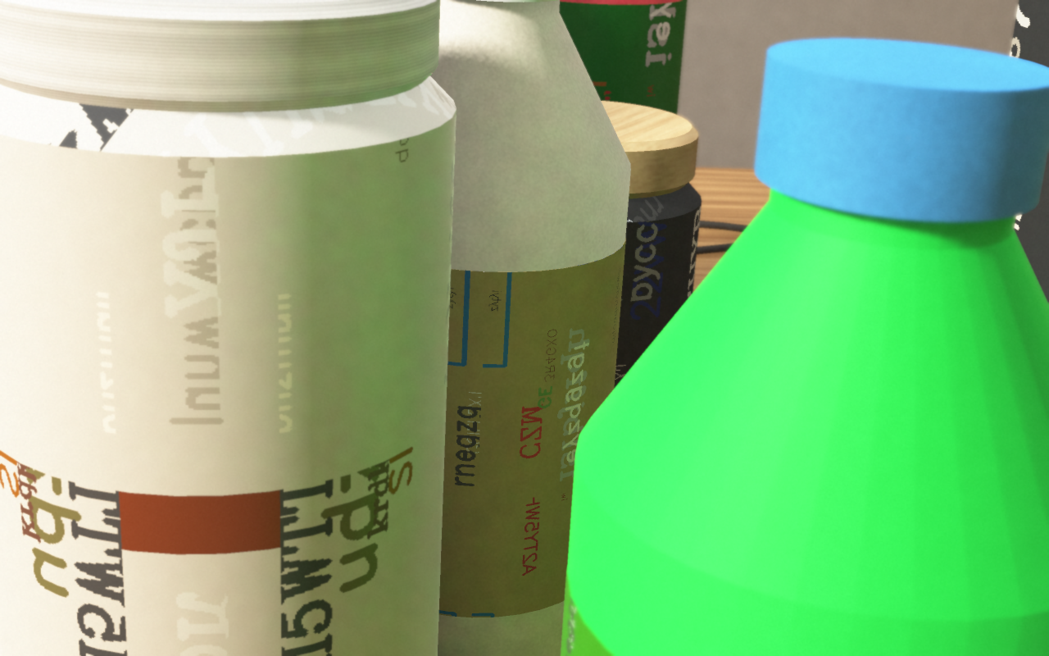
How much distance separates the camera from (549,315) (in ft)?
0.94

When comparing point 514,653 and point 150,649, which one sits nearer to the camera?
point 150,649

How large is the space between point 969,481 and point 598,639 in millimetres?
45

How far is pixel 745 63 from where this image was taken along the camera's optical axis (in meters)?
3.79

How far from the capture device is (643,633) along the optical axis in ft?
0.50

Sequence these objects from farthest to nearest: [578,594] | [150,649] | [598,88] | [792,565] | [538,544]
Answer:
[598,88] → [538,544] → [150,649] → [578,594] → [792,565]

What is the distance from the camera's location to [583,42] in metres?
0.46

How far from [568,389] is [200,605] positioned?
3.97 inches

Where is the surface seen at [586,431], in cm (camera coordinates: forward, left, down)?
(17.1, -0.7, 1.2)

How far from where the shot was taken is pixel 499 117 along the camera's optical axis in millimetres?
278

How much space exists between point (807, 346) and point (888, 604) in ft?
0.09

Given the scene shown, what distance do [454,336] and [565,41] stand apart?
63mm

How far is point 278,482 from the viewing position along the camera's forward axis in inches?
8.54

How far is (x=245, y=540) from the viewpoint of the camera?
218mm

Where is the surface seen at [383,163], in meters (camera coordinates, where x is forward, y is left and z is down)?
(0.211, 0.021, -0.024)

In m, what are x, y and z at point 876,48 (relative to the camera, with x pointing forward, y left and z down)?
(0.159, -0.039, -0.031)

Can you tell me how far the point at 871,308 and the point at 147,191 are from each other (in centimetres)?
10.3

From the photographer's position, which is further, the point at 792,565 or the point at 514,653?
the point at 514,653

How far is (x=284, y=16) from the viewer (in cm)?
19.7

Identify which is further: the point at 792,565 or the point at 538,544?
the point at 538,544

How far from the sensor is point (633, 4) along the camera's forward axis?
462mm

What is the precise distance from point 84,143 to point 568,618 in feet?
0.30

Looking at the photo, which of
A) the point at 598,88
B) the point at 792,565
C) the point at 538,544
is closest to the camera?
the point at 792,565
